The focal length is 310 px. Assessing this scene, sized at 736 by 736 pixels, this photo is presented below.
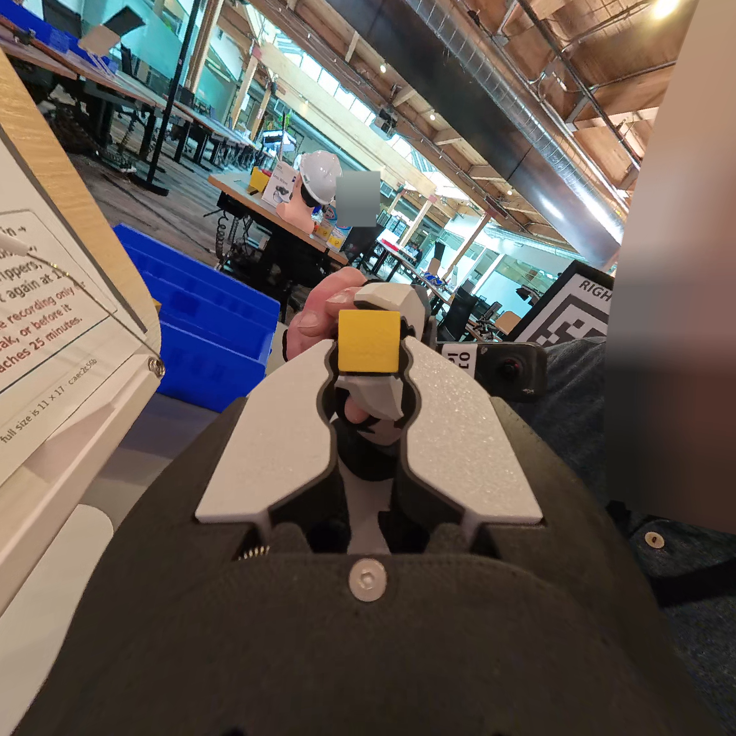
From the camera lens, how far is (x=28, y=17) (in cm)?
191.1

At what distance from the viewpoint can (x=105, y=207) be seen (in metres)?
2.357

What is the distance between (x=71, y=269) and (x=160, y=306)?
36.9 cm

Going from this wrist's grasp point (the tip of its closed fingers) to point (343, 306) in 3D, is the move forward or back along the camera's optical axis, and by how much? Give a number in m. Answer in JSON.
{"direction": "forward", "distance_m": 0.028}

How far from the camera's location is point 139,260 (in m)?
0.467

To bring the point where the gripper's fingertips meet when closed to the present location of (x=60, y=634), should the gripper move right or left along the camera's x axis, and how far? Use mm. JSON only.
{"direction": "left", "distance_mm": 193}

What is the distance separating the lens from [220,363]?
0.357 m

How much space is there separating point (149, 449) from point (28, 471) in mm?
239

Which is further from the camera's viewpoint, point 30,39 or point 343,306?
point 30,39

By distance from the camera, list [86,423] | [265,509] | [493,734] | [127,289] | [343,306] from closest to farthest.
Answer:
[493,734] < [265,509] < [86,423] < [343,306] < [127,289]

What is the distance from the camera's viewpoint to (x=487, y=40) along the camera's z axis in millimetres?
2888

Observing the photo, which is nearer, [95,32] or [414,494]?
[414,494]

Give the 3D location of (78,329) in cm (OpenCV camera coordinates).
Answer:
(-13.7, -1.8, 14.6)

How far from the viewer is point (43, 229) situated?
0.146m

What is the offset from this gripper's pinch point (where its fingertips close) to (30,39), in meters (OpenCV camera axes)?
(-1.969, -1.906, 1.660)

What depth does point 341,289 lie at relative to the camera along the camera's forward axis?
0.191 m

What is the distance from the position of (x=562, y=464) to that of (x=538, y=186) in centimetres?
529.5

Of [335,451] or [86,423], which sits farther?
[86,423]

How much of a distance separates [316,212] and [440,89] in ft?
9.053

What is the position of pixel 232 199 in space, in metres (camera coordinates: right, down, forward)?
(-0.699, -0.871, 1.592)

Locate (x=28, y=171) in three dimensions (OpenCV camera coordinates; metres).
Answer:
(-0.161, -0.093, 0.146)

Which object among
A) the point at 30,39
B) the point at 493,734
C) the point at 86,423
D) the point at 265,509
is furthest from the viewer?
the point at 30,39

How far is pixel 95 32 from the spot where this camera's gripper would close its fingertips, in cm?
369.2

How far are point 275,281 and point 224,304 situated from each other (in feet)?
6.599

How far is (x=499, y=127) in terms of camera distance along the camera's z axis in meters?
3.711

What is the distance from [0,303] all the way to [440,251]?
4937mm

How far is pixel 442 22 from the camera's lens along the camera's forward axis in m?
2.765
